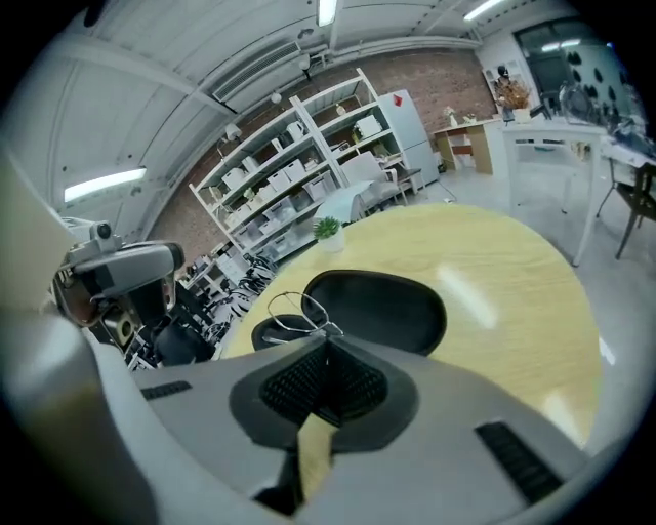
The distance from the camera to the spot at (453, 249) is 19.0 cm.
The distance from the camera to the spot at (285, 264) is 256.3 cm.
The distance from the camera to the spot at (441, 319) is 13.3 cm.
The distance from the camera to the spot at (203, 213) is 264.3 cm.
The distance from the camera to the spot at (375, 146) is 197.2 cm.
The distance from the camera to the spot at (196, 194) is 187.3 cm.
